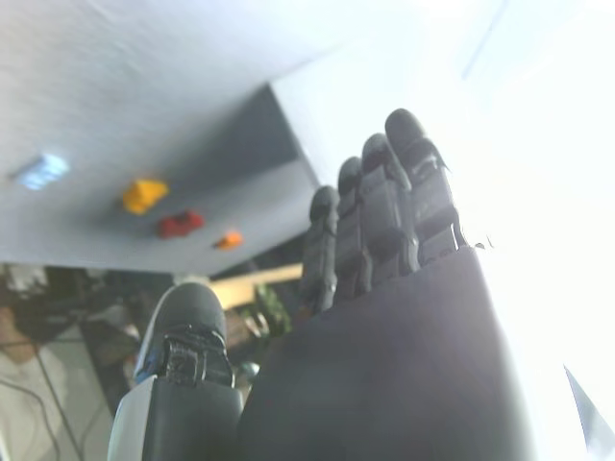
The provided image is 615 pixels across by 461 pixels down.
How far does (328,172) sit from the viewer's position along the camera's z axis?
0.26 metres

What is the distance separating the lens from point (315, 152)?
0.26 m

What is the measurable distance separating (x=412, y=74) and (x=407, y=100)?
24mm

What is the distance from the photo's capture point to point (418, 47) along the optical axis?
271 millimetres

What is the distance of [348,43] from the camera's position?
27.0cm

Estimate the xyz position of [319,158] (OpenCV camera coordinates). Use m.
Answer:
(-0.008, -0.070, 0.257)

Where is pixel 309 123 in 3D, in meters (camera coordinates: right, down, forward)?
(-0.016, -0.101, 0.262)

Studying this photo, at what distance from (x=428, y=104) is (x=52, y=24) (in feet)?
0.81

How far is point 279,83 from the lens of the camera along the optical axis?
269 mm

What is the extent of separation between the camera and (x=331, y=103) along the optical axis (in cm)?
26.4

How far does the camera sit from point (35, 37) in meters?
0.16

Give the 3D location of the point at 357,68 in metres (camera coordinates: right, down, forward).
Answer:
(0.024, -0.149, 0.267)

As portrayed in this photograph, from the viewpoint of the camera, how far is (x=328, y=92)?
26.5 centimetres

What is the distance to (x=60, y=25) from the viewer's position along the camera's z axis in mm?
159

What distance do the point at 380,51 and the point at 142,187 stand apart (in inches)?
10.35
